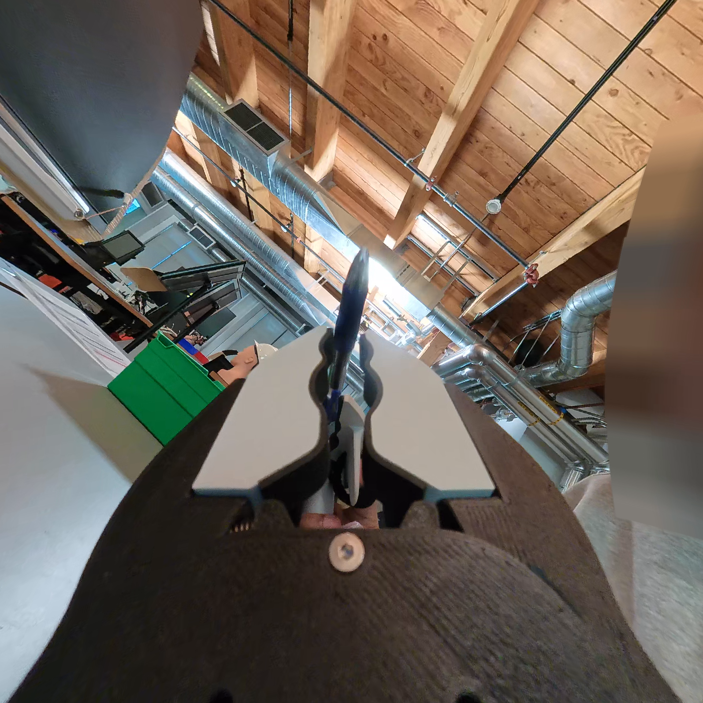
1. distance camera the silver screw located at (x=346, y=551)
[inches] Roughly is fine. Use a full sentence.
In camera coordinates, the silver screw located at (x=346, y=551) has a depth of 2 in.
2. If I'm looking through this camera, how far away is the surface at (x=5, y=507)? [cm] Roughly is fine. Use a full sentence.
In this image, the depth of the surface at (x=5, y=507) is roughly 15 cm.
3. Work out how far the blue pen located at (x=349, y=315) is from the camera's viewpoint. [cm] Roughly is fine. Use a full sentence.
Relative to the camera, the blue pen located at (x=349, y=315) sits at a depth of 13 cm.
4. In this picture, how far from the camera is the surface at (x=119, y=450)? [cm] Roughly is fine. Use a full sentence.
The surface at (x=119, y=450) lies at roughly 30 cm from the camera.
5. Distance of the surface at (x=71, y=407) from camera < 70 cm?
yes
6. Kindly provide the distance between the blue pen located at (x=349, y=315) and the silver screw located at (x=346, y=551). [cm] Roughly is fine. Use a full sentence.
The segment joining the blue pen located at (x=349, y=315) and the silver screw located at (x=346, y=551) has a length of 9 cm.
